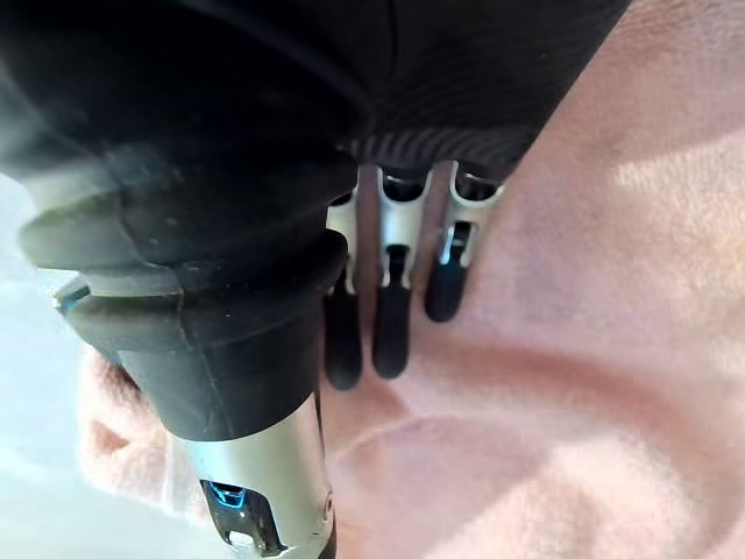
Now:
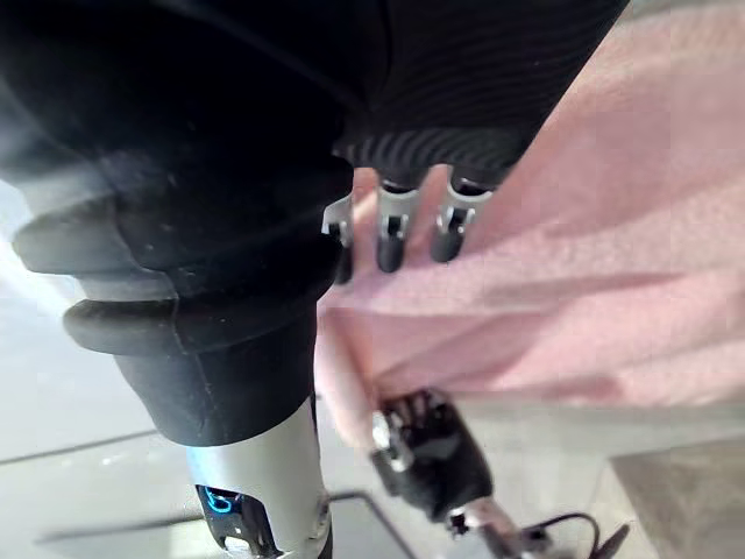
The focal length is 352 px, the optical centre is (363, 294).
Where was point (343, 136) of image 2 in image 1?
on the gripper
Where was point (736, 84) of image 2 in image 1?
out of view
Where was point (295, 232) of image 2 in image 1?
on the gripper
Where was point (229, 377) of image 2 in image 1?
on the gripper
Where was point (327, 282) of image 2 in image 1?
on the gripper
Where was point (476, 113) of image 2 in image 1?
on the gripper
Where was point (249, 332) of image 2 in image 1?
on the gripper
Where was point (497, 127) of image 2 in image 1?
on the gripper
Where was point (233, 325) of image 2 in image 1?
on the gripper
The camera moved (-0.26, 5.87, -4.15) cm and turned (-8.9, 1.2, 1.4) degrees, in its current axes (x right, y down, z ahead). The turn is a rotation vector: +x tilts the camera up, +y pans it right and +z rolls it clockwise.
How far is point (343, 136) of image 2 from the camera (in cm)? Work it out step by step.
Match in image 1: it moves with the camera, so can't triangulate
Estimated depth ≈ 6.6 cm
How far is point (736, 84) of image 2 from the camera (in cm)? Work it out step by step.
Match in image 1: out of view, so can't triangulate
Estimated depth ≈ 17.6 cm
